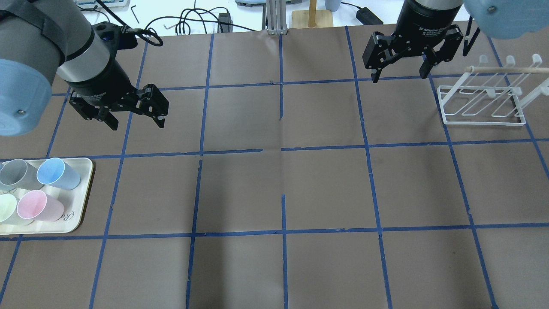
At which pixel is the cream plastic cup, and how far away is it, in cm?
(9, 215), 76.3 cm
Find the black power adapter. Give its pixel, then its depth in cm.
(364, 15), 116.3 cm
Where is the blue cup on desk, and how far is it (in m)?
(332, 5), 1.178 m
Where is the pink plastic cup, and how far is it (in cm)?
(36, 204), 81.3 cm
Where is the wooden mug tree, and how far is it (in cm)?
(312, 17), 114.4 cm
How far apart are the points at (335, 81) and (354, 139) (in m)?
0.214
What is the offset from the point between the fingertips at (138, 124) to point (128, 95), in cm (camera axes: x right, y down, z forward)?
3.0, -3.6, -10.0
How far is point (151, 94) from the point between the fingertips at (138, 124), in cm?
12.1
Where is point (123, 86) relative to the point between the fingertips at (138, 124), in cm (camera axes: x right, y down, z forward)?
3.2, -4.7, -12.1
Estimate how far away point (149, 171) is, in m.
0.877
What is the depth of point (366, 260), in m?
0.746
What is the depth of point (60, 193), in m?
0.865
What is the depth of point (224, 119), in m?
0.940
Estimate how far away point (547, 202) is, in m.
0.778
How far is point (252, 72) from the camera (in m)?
1.005
